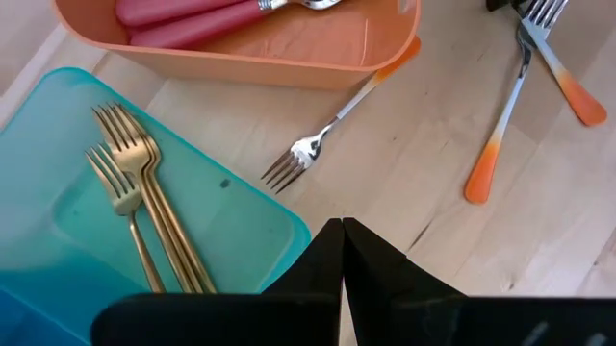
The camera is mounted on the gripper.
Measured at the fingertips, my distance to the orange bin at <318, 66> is 0.101 m.
